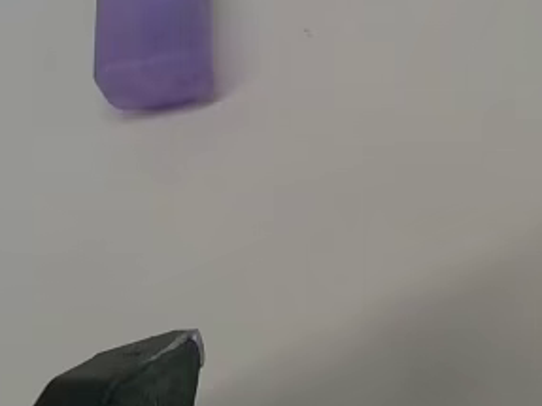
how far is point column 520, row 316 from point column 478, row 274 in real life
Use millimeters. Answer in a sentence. The actual distance between point column 478, row 274 and point column 520, row 316 is close to 14 mm.
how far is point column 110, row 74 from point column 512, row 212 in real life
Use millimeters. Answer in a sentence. The actual distance between point column 512, row 212 and point column 110, row 74 is close to 103 mm.
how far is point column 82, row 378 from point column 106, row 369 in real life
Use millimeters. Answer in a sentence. The actual distance between point column 106, row 369 and point column 82, row 378 is close to 4 mm.
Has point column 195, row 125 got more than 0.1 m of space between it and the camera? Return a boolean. true
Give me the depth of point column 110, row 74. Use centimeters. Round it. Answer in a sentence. In this image, the depth of point column 110, row 74 is roughly 19 cm.
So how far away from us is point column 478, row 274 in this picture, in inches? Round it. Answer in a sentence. From where the picture was taken, point column 478, row 274 is about 6 in away.
